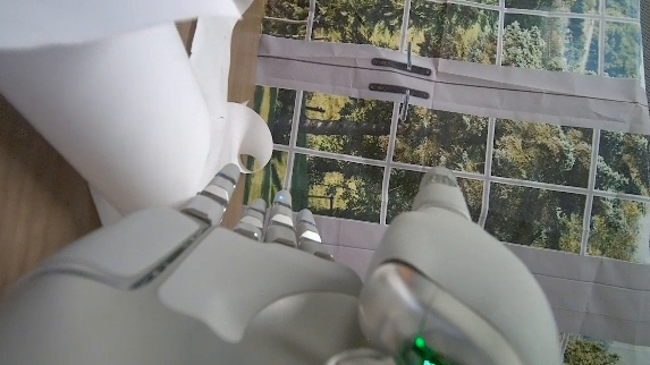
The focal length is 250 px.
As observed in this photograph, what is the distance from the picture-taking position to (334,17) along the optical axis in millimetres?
531

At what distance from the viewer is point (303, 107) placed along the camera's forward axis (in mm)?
518

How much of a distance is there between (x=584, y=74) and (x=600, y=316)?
451 millimetres

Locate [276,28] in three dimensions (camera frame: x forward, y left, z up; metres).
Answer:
(0.533, 0.103, 0.300)

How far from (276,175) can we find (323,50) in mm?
259

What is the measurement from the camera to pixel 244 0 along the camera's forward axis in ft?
0.97

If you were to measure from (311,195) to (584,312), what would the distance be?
0.59m

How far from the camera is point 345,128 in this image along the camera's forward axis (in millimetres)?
518

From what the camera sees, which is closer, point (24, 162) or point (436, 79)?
point (24, 162)

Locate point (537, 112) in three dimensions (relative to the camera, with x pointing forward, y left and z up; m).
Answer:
(0.513, -0.429, 0.130)

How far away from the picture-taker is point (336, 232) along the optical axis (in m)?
0.50

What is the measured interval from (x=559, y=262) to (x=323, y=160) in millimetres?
507

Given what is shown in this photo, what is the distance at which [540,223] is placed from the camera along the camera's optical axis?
1.659 ft

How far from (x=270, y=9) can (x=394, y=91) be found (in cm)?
30.8

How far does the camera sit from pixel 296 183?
504mm

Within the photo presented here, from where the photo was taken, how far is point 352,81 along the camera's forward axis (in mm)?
520

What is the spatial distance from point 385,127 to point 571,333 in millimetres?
539

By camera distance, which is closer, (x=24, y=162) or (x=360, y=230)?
(x=24, y=162)

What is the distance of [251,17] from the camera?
1.462 feet

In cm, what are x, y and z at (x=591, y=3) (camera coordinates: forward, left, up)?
(52.7, -55.2, 34.1)
